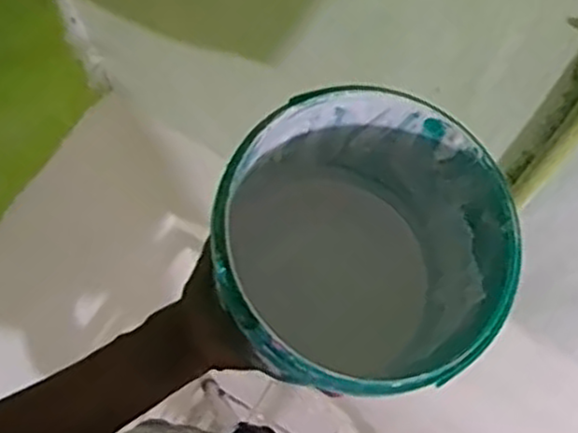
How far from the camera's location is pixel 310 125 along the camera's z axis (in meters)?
0.446

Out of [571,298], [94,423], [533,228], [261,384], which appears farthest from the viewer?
[261,384]

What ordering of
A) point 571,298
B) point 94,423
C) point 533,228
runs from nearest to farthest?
point 94,423, point 533,228, point 571,298

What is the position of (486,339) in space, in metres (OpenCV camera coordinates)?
(0.104, 0.065, 0.393)

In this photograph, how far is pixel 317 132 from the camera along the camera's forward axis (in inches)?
18.17

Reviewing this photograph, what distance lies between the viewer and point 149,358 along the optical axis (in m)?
0.525

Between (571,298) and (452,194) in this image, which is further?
(571,298)

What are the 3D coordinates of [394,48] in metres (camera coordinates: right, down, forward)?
(0.079, -0.126, 0.555)

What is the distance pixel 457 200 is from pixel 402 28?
0.475 ft

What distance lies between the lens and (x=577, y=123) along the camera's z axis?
47.3 centimetres

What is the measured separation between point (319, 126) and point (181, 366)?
203 millimetres

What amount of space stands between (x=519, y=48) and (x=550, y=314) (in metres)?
0.431

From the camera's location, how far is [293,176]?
1.715 ft

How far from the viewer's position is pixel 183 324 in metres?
0.531

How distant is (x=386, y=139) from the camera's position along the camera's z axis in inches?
18.53

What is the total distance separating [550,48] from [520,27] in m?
0.022

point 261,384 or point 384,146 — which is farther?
point 261,384

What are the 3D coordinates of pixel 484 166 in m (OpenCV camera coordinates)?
(0.111, -0.028, 0.422)

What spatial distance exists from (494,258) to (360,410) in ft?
7.420

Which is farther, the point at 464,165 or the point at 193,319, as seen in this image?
the point at 193,319

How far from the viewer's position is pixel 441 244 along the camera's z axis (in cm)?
49.1

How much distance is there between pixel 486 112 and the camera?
21.19 inches

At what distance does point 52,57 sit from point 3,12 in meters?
0.118
